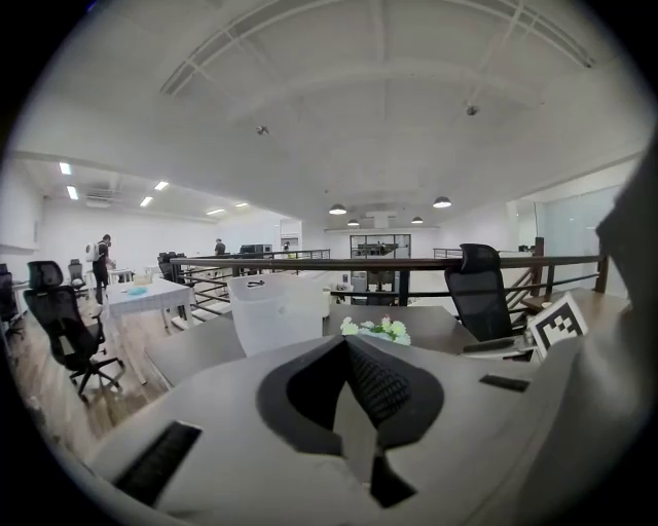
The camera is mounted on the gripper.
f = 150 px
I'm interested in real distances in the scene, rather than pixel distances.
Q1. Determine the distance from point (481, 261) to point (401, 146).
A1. Approximately 11.6 feet

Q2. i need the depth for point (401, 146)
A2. Approximately 9.8 feet

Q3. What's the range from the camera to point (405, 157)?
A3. Approximately 11.0 feet

